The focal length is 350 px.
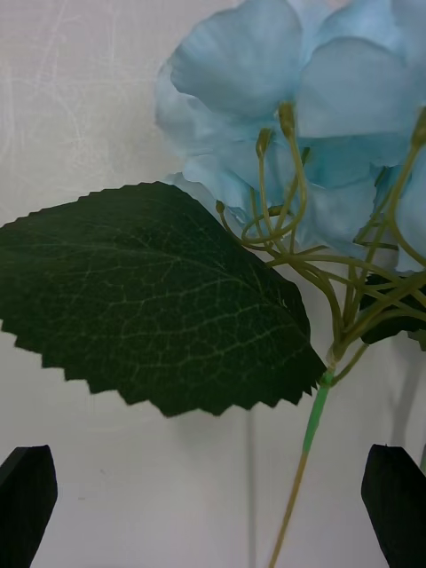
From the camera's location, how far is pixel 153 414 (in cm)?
17.8

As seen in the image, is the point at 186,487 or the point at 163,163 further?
the point at 186,487

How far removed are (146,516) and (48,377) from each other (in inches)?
3.75

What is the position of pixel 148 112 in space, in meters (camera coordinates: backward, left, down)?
(-0.149, 0.027, -0.074)

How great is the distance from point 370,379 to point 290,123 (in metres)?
0.131

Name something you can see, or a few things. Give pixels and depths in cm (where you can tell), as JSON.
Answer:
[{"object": "dark leaf", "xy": [150, 302]}, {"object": "thin stem", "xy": [306, 434], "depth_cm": 17.5}]

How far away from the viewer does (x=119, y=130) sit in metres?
0.152

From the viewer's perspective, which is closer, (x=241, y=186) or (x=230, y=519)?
(x=241, y=186)

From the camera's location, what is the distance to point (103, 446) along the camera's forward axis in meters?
0.184

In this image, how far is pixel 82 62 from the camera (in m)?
0.147

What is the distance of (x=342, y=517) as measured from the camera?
0.184 meters

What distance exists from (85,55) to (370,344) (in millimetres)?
181

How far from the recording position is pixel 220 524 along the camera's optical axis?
0.190 metres

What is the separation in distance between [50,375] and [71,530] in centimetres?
9.6

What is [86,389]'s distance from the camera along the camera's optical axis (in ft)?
0.583

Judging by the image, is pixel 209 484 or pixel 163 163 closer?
pixel 163 163

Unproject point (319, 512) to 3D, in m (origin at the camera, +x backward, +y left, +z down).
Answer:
(-0.184, -0.058, 0.123)

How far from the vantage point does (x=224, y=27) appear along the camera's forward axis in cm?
7.9
